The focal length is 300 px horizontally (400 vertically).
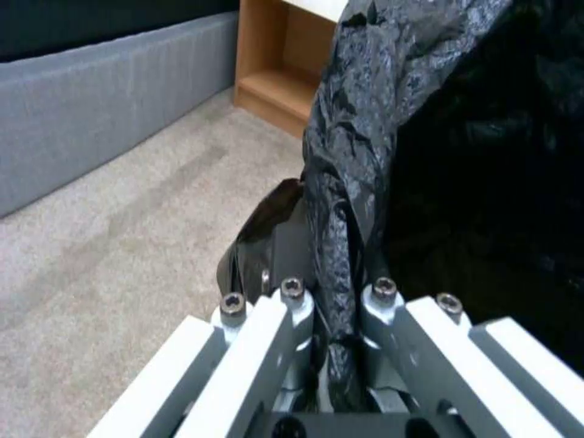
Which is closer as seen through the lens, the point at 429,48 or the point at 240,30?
the point at 429,48

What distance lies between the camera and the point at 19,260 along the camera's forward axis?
0.486 metres

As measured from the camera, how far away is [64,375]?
398mm

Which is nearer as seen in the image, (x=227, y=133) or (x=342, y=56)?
(x=342, y=56)

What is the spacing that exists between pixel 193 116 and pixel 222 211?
1.151 ft

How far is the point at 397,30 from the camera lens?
124mm

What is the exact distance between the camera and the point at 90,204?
1.950 feet

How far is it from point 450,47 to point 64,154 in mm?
702

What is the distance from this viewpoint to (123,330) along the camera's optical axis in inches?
17.77

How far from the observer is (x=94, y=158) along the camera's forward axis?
656 mm

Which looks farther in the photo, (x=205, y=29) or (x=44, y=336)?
(x=205, y=29)

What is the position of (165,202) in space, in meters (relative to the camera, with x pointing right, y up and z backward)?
(-0.270, 0.025, -0.642)

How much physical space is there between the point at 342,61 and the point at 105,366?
1.484ft

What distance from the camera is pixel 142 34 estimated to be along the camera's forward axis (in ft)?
2.290

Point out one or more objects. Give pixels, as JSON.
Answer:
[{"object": "crinkled black bag", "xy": [358, 139]}]

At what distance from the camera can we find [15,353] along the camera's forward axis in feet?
1.316

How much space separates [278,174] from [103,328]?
0.479 meters

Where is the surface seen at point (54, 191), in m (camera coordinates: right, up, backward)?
(-0.476, 0.041, -0.596)
